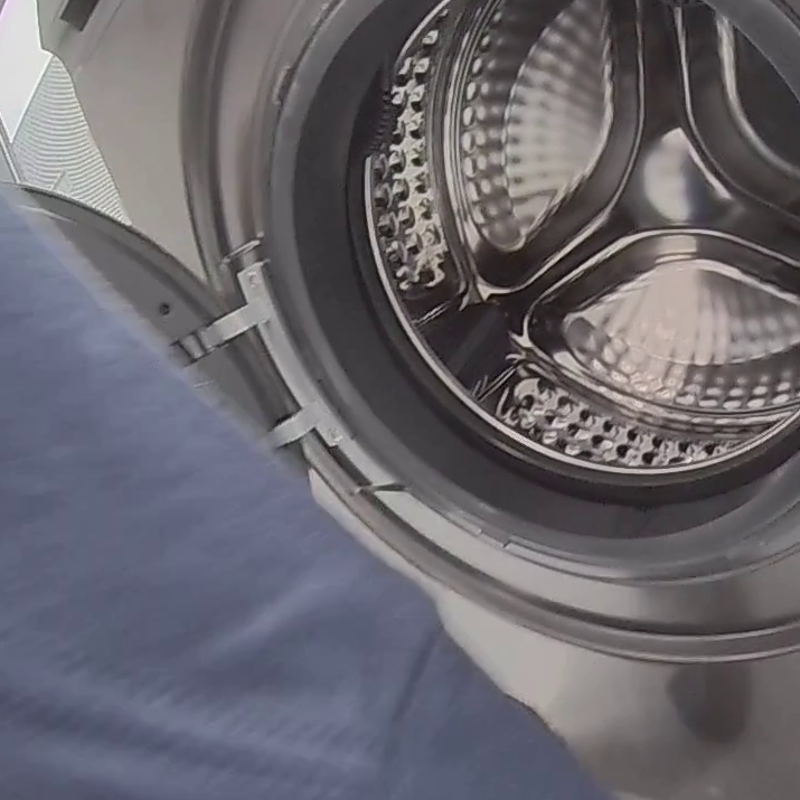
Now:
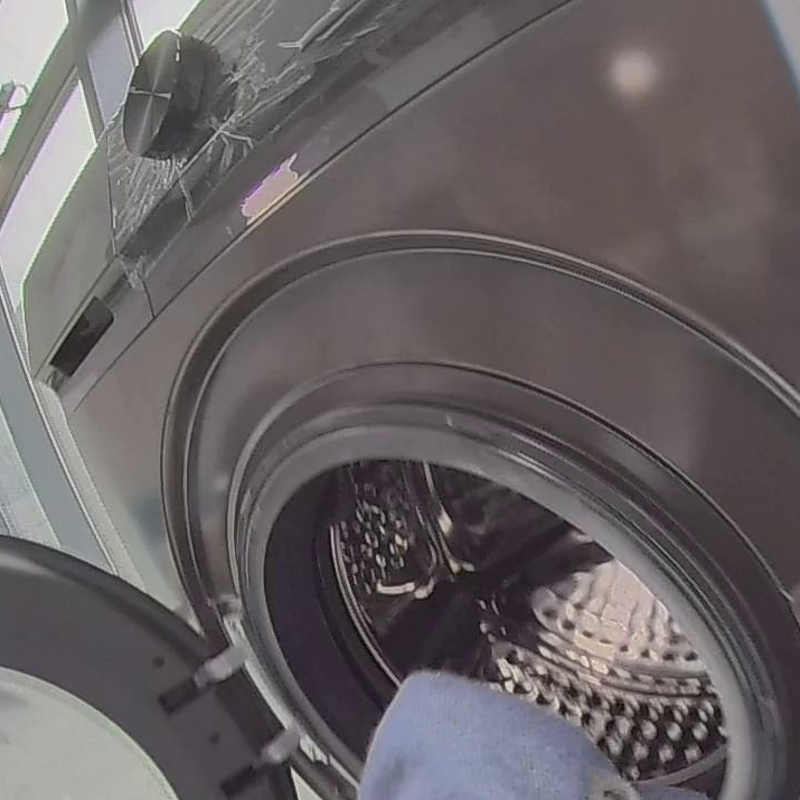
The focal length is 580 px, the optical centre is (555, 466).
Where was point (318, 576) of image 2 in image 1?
[350, 227]
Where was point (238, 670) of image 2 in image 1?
[252, 331]
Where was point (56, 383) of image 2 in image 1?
[65, 44]
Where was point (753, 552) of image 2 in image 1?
out of view
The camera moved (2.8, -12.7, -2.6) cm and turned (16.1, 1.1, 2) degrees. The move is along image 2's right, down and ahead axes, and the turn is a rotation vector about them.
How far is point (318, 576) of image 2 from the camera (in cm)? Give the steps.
Same point in image 1: (350, 227)
Lens distortion: too large to triangulate
Depth by eye ≈ 38.8 cm
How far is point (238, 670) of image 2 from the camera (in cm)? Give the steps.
Same point in image 1: (252, 331)
Lens distortion: too large to triangulate
Depth by eye ≈ 37.6 cm
